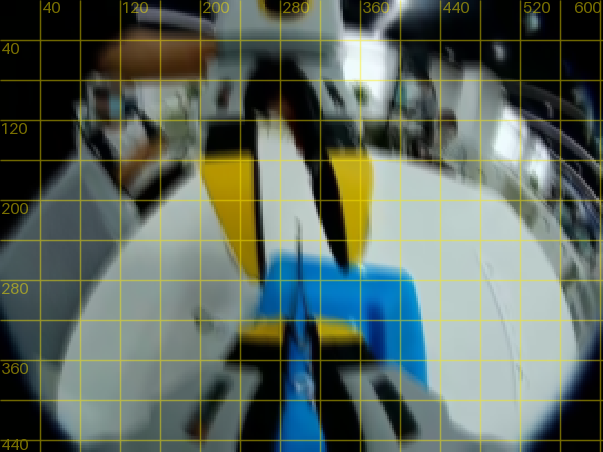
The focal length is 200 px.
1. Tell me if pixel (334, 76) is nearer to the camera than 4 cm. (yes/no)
No
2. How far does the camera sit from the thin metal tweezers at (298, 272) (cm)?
Roughly 15.9 cm
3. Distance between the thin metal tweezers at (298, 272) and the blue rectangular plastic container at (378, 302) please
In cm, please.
Roughly 8.6 cm
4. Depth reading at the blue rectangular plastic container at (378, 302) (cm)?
Roughly 17.4 cm
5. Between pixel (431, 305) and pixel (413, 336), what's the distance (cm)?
Roughly 9.8 cm
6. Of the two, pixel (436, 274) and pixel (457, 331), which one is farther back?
Pixel (436, 274)
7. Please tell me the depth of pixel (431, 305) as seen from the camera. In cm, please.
Roughly 18.6 cm
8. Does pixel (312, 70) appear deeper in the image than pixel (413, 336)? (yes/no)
No
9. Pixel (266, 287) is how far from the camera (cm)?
Roughly 13.9 cm
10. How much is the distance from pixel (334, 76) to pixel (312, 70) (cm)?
Roughly 1.3 cm
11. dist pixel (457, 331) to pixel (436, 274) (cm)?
Roughly 8.8 cm
